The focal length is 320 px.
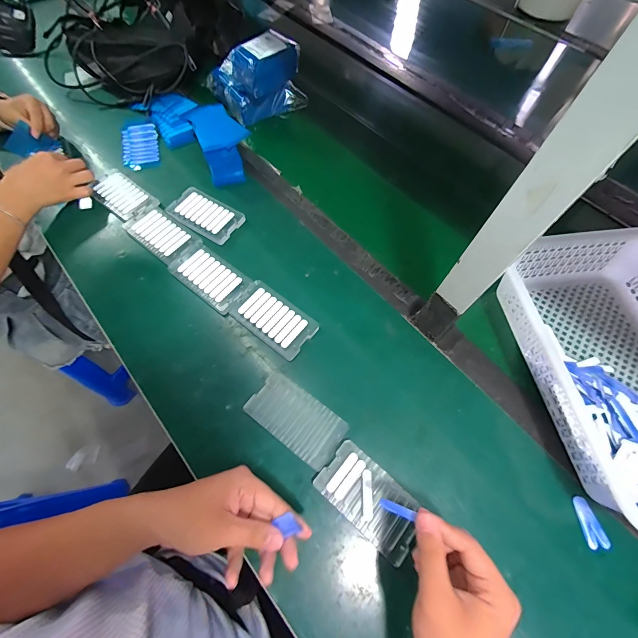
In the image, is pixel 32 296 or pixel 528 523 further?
pixel 32 296

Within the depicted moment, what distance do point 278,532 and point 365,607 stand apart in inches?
5.28

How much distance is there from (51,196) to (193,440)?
1.540 ft

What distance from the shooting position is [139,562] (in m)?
0.356

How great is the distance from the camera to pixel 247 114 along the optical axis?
0.637 meters

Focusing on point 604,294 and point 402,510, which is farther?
point 604,294

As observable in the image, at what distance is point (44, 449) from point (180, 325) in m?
1.359

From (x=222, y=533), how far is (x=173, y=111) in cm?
73.5

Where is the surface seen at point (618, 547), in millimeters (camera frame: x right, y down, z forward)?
(336, 256, 356)

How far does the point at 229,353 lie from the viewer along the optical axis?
1.473 ft

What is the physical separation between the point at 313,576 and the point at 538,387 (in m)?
0.358

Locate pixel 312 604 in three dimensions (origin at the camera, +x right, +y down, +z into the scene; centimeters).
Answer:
(-0.7, 29.7, 33.1)

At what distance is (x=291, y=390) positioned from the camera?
0.417m

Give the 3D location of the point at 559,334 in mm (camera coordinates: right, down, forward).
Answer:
(357, 23, 472)

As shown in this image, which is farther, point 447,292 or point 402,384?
point 402,384

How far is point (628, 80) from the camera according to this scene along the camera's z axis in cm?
16.5

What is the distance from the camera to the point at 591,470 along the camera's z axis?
1.158 feet

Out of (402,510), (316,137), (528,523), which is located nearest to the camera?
(402,510)

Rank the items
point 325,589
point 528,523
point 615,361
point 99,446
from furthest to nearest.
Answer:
1. point 99,446
2. point 615,361
3. point 528,523
4. point 325,589

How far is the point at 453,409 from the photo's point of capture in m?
0.422

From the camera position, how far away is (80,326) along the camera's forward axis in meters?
0.761

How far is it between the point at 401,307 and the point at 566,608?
0.378 metres

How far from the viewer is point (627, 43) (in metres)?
0.159
